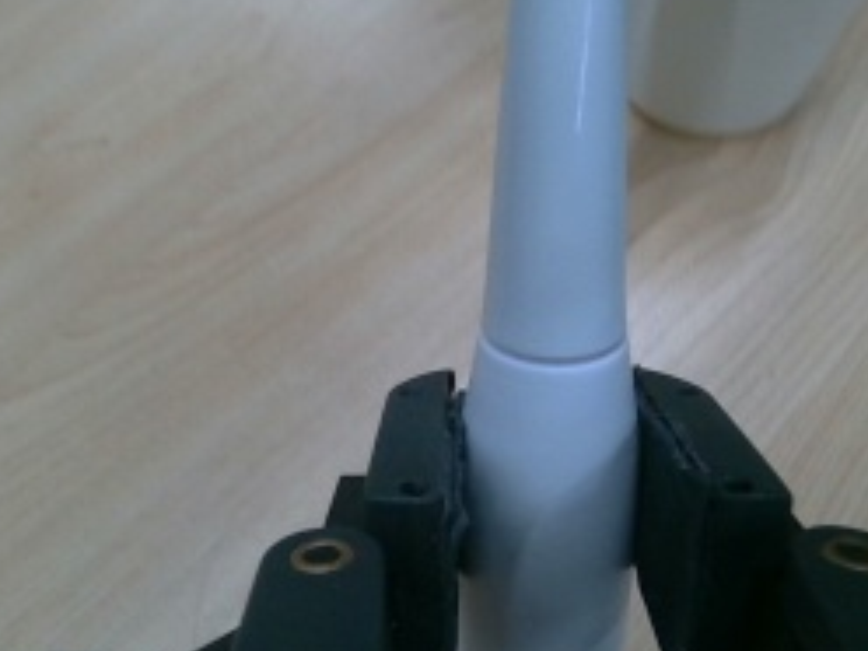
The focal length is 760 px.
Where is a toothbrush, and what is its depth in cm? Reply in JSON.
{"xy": [547, 411], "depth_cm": 8.8}
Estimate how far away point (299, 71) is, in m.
0.272
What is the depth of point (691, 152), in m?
0.256
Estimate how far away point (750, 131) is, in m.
0.255
